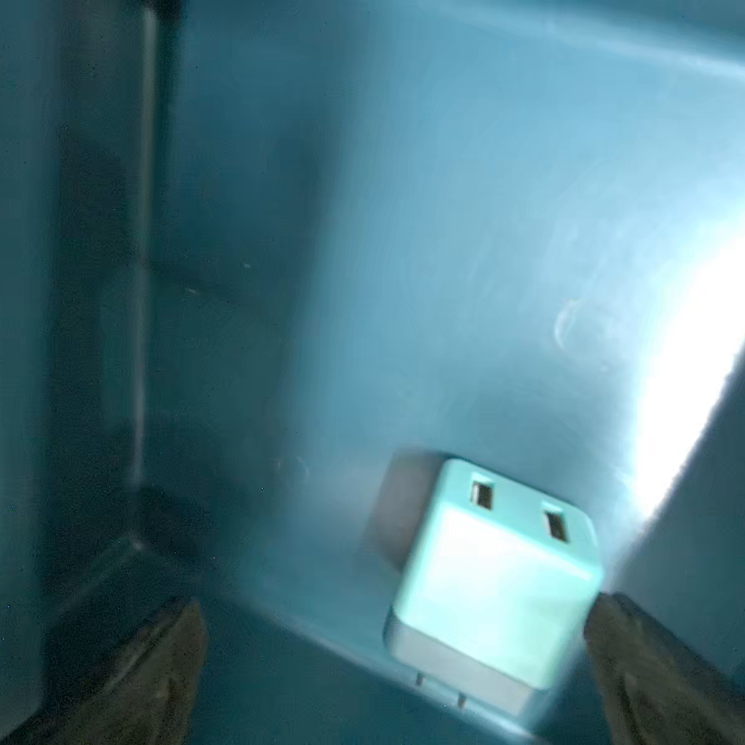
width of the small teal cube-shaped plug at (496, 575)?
4.0 centimetres
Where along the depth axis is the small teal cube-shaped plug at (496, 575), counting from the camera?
9.1 centimetres
